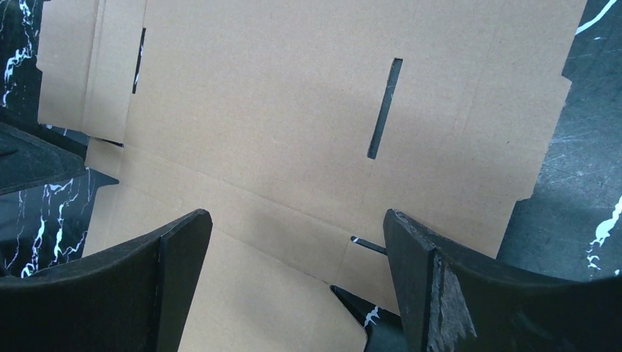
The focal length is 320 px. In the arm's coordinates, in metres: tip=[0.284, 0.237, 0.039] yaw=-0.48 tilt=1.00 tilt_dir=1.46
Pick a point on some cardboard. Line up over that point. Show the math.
Cardboard: at (245, 124)
Going straight down, the gripper lands at: (319, 213)
Gap right in the image ≈ -0.049 m
Gap up in the image ≈ 0.052 m
Image right, in the arm's axes = (cos(yaw), sin(yaw)) = (cos(-0.48), sin(-0.48)) = (0.887, -0.462)
Image up, in the arm's axes = (-sin(yaw), cos(yaw)) = (0.462, 0.887)
Move = gap right × image right + gap up × image up = -0.049 × (0.887, -0.462) + 0.052 × (0.462, 0.887) = (-0.019, 0.069) m
Target = tip + move = (0.284, 0.237) + (-0.019, 0.069) = (0.265, 0.306) m
Length of the move = √((-0.019)² + 0.069²) = 0.072 m
Lined up before moving (within 0.02 m)? 0.072 ≥ 0.02, so no
